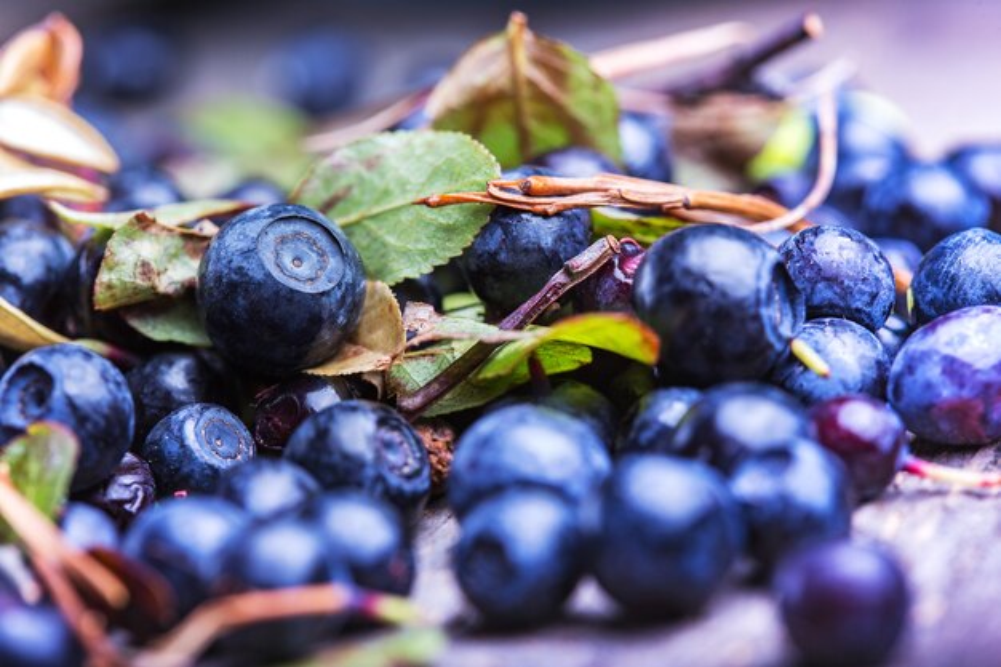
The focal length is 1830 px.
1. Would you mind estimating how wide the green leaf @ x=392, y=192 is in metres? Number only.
0.008
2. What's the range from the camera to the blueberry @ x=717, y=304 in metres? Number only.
0.090
